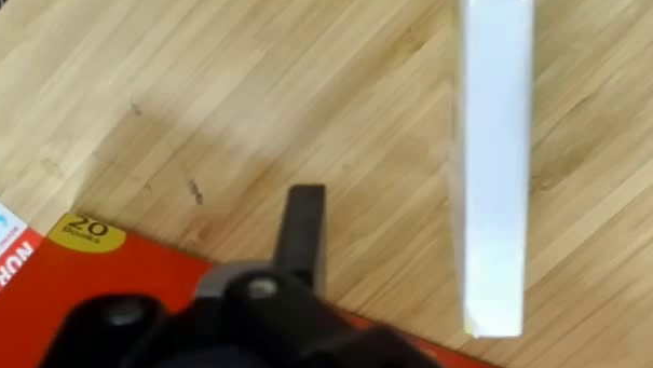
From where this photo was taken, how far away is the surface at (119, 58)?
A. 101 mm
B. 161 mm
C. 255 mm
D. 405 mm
C.
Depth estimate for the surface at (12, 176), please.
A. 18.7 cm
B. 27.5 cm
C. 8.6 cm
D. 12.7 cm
B.
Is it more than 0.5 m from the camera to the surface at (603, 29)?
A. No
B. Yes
A.
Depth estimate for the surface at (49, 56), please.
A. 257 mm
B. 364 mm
A.
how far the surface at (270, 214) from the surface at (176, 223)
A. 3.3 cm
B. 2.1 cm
A.
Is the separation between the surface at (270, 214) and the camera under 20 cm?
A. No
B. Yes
A.
